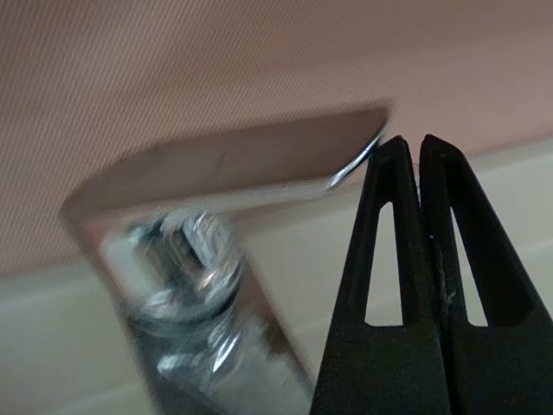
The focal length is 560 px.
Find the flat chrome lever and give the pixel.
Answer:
(234, 161)

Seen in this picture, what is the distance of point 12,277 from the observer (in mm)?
270

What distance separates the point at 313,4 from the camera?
233 mm

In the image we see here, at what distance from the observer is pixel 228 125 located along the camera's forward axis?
0.26 metres

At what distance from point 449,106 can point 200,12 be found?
135mm

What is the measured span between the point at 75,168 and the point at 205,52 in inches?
2.86

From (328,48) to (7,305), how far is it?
178mm

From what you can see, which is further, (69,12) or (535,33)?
(535,33)

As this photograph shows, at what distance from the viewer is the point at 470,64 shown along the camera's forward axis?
0.27 metres

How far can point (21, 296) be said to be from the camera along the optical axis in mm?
266

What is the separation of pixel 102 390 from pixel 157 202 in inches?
6.82

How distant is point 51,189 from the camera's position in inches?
9.90

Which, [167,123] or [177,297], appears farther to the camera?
[167,123]

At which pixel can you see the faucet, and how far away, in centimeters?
[199, 276], 19.2 centimeters

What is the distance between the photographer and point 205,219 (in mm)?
186

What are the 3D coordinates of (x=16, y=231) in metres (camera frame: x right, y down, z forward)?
(-0.109, 0.010, 0.259)

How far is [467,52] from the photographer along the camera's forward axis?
264 millimetres

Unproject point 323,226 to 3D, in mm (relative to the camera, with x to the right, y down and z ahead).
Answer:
(26, 10, 302)

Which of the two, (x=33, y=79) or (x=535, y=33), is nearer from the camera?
(x=33, y=79)
